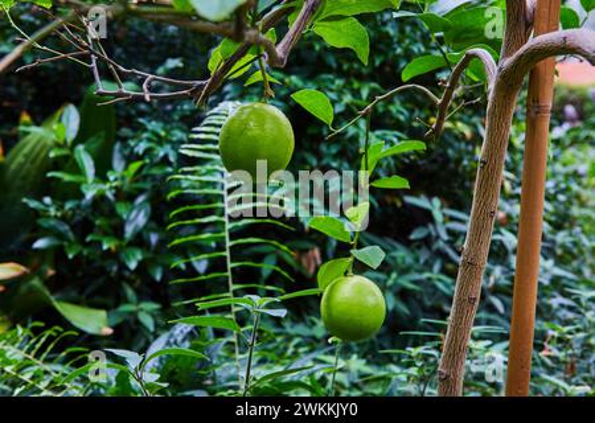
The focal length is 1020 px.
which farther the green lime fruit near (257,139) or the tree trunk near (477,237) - the tree trunk
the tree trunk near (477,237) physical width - 2 centimeters
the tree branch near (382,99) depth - 98 centimeters
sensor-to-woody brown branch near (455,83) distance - 103 centimeters
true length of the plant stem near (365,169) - 15 centimeters
